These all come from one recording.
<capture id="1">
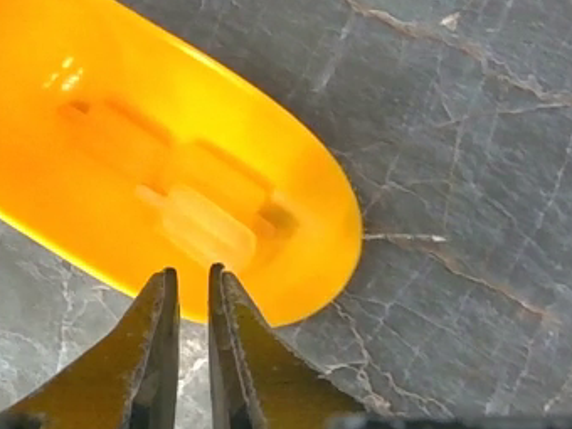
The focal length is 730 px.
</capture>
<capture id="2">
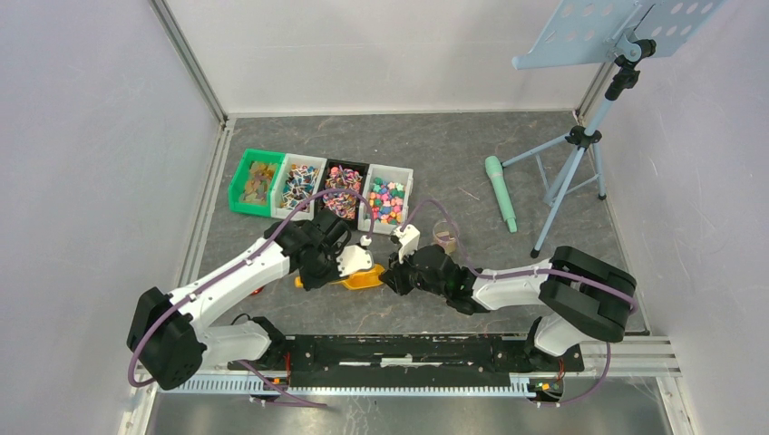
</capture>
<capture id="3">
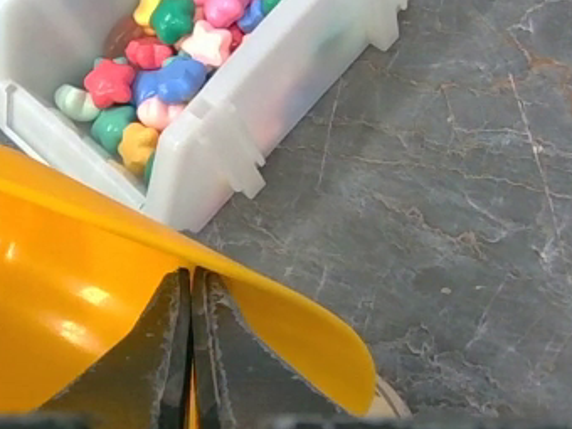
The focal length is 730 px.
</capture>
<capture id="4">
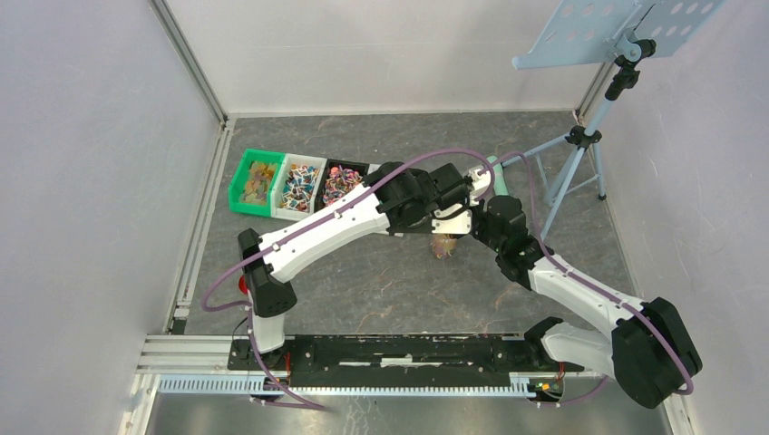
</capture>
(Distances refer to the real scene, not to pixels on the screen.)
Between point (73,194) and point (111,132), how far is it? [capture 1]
About 20 mm.
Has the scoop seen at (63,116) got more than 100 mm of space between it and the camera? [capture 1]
Yes
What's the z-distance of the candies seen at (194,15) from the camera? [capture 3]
I'd estimate 336 mm.
